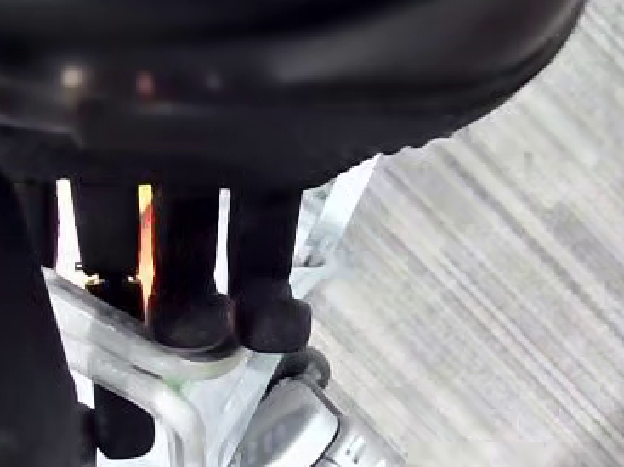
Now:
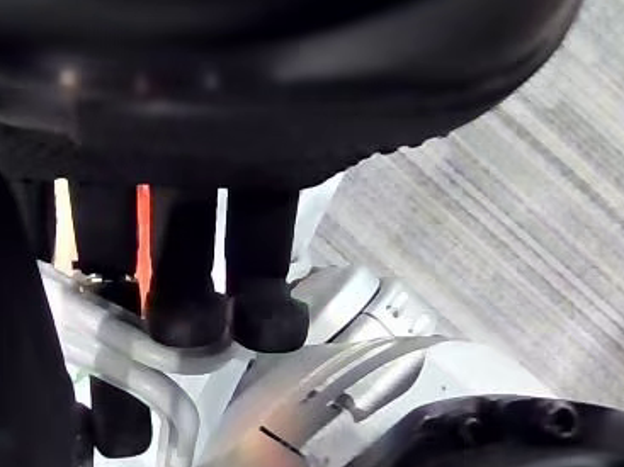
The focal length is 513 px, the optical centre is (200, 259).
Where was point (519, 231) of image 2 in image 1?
[510, 326]
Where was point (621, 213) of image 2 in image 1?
[609, 314]
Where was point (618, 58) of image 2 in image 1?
[617, 165]
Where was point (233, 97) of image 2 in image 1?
on the gripper
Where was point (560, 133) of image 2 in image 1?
[555, 234]
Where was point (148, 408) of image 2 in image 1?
on the gripper
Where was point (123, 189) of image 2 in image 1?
on the gripper
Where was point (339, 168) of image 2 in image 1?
on the gripper
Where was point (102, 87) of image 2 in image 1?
on the gripper
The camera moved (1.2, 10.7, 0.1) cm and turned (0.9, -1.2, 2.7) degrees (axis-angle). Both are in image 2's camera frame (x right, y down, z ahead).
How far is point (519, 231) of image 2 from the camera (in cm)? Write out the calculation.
Match in image 1: (510, 326)
Lens distortion: small
Without the rotation = (510, 326) rotated by (-0.9, 1.2, -2.7) degrees = (529, 320)
Shift in y = 320 − 231 = 89 px
Pixels from centre = 320 − 259 = 61 px
Depth = (focal length × move down − pixels from centre × move ahead) ÷ shift = (513 × 10.7 − 61 × 0.1) ÷ 89 = (5489.1 − 6.1) ÷ 89 = 5483 ÷ 89 = 61.6 cm
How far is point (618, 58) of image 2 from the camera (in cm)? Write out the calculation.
Match in image 1: (617, 165)
Lens distortion: small
Without the rotation = (617, 165) rotated by (-0.9, 1.2, -2.7) degrees = (629, 152)
Shift in y = 152 − 58 = 94 px
Pixels from centre = 152 − 259 = -107 px
Depth = (focal length × move down − pixels from centre × move ahead) ÷ shift = (513 × 10.7 − (-107) × 0.1) ÷ 94 = (5489.1 − (-10.7)) ÷ 94 = 5499.8 ÷ 94 = 58.5 cm
